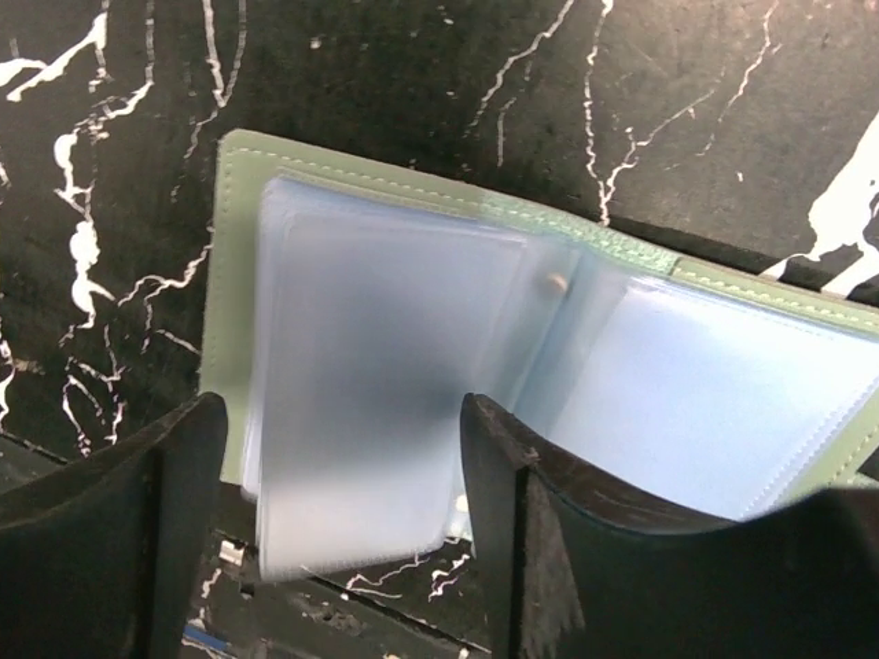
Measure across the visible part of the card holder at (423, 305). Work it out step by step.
Physical size ≈ 14.7 cm
Edges: (251, 376), (849, 416)
Size in pixels = √((849 - 251)² + (416 - 376)²) = 599 px
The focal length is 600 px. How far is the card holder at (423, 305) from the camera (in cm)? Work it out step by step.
Depth = focal length × physical size / size in pixels = 600 × 14.7 / 599 = 14.7 cm
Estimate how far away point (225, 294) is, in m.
0.163
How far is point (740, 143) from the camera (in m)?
0.117
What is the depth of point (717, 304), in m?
0.128
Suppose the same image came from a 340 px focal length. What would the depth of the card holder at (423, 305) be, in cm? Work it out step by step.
Depth = focal length × physical size / size in pixels = 340 × 14.7 / 599 = 8.3 cm
